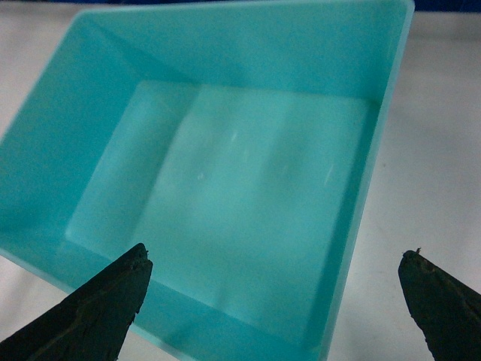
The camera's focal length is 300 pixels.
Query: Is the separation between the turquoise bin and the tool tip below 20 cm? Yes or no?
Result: No
